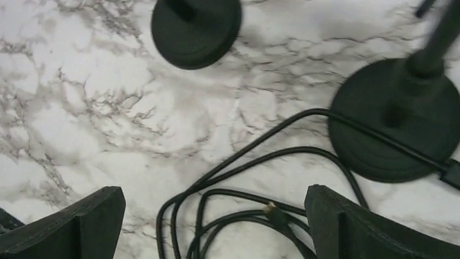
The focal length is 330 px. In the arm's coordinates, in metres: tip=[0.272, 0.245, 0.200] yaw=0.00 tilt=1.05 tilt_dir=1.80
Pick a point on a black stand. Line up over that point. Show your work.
Black stand: at (404, 98)
Where the gripper would land: (290, 194)
Gap right in the picture ≈ 0.089 m
Gap up in the picture ≈ 0.051 m
Picture right, in the arm's axes = (cos(yaw), sin(yaw)) = (cos(0.00), sin(0.00)) = (1.000, 0.000)
Picture up, in the arm's axes = (-sin(yaw), cos(yaw)) = (0.000, 1.000)
Move = gap right · picture right + gap up · picture up = 0.089 · (1.000, 0.000) + 0.051 · (0.000, 1.000) = (0.089, 0.051) m
New position = tip + move = (0.272, 0.245) + (0.089, 0.051) = (0.361, 0.296) m
Length of the move = √(0.089² + 0.051²) = 0.103 m
Lined up to begin with (within 0.02 m)? 0.103 ≥ 0.02, so no
